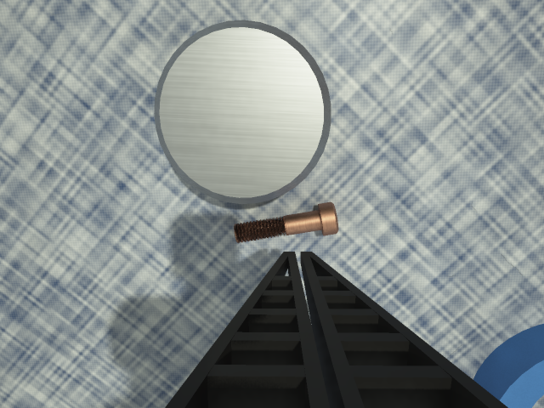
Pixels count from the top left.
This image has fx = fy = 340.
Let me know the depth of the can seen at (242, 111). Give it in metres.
0.156

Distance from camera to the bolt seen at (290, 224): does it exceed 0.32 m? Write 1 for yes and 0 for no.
0

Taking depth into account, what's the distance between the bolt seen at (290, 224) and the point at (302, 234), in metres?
0.020

